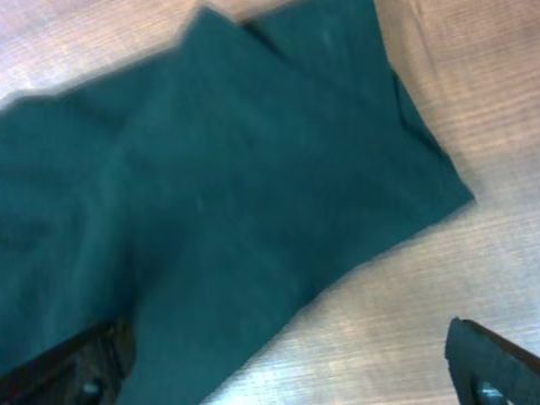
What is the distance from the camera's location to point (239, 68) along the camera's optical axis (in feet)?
0.629

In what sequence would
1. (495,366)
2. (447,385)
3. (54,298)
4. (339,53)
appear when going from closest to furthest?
(495,366)
(447,385)
(339,53)
(54,298)

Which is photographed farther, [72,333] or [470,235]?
[72,333]

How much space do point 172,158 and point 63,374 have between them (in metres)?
0.138

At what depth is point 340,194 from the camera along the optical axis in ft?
0.561

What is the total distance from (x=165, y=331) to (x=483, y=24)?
0.214 metres

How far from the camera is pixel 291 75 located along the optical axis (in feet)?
0.606

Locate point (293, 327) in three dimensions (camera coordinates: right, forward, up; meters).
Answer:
(0.011, 0.171, -0.059)

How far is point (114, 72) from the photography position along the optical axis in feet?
0.697

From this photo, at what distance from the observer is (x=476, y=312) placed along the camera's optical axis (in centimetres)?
15.2

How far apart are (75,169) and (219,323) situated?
0.391ft

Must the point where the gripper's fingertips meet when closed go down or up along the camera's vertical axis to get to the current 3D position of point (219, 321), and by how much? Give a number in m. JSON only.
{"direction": "down", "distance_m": 0.023}

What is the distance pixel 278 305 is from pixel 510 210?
0.369 ft

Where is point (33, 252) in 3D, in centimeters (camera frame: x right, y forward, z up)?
(-13.2, 21.1, -2.8)

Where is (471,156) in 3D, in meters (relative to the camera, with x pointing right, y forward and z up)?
(0.091, 0.159, 0.021)

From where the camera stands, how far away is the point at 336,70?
18.0 cm

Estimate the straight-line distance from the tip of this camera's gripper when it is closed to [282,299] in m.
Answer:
0.079

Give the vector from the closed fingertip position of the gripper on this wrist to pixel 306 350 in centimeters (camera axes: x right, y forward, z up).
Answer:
(1.2, 7.3, -3.4)

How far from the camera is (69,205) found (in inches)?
8.22

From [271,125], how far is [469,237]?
4.20 inches

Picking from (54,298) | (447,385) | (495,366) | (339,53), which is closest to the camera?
(495,366)

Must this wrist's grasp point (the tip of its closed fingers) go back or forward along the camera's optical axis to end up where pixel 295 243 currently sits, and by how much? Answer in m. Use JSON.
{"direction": "forward", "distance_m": 0.080}

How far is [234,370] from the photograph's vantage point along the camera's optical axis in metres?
0.176

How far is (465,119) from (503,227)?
0.168ft

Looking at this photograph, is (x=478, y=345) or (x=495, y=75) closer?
(x=478, y=345)

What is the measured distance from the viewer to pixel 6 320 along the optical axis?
0.209 m
